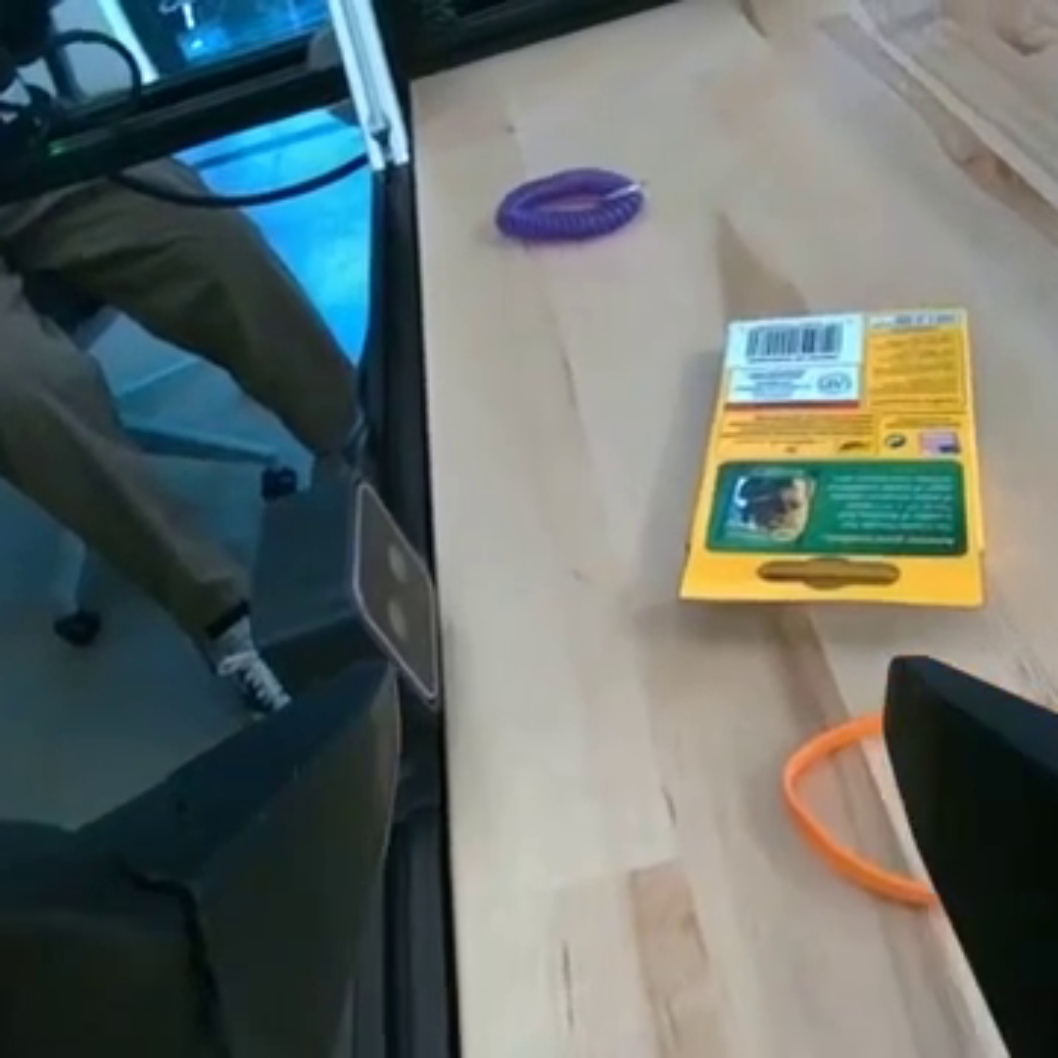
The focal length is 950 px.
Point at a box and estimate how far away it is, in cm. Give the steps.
Position in the image: (836, 495)
Opposite edges: (706, 456), (977, 456)
Apparent span = 977 - 706 = 271 px
Actual span ≈ 7.0 cm
Distance from the camera = focal length * actual span / apparent span = 950 * 7.0 / 271 = 24.5 cm
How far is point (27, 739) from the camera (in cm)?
138.2
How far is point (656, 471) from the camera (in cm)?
28.3
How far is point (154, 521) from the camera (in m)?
1.13
